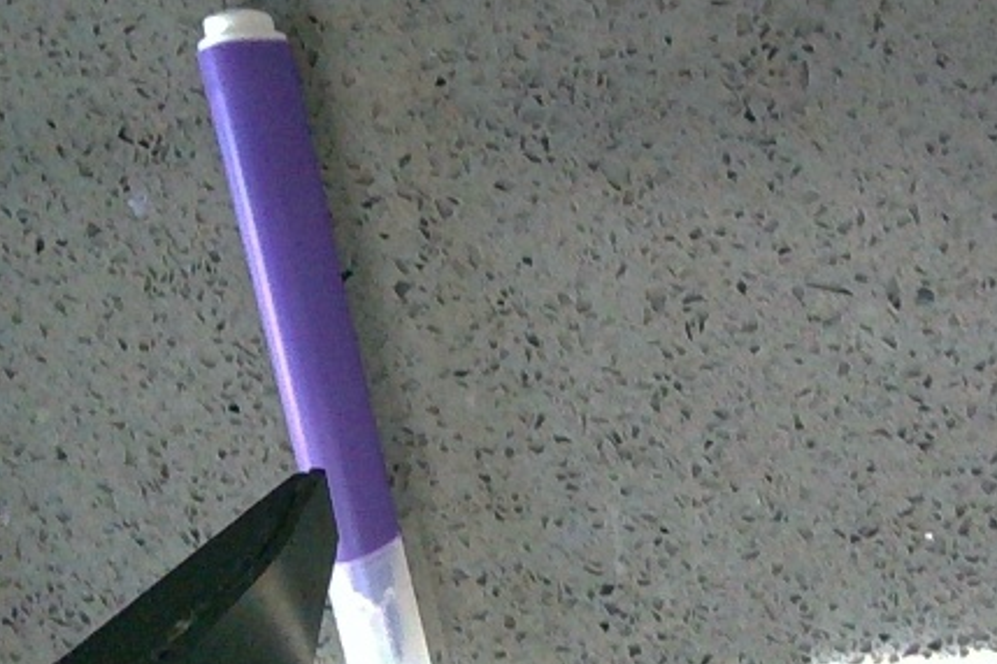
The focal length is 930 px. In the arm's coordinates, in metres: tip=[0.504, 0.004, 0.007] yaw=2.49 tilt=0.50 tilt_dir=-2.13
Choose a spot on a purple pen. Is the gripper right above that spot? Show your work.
Purple pen: at (300, 323)
Where the gripper would land: (669, 413)
Error right in the picture: about -0.065 m
Error up in the picture: about 0.016 m
Picture right, in the arm's axes = (cos(yaw), sin(yaw)) = (cos(2.49), sin(2.49)) = (-0.795, 0.606)
Picture up, in the arm's axes = (-sin(yaw), cos(yaw)) = (-0.606, -0.795)
Move = error right * picture right + error up * picture up = -0.065 * (-0.795, 0.606) + 0.016 * (-0.606, -0.795) = (0.042, -0.052) m
Target = tip + move = (0.504, 0.004) + (0.042, -0.052) = (0.546, -0.048) m
Distance to move = sqrt(0.042^2 + (-0.052)^2) = 0.067 m
Lined up (within 0.02 m)? 0.067 >= 0.02, so no
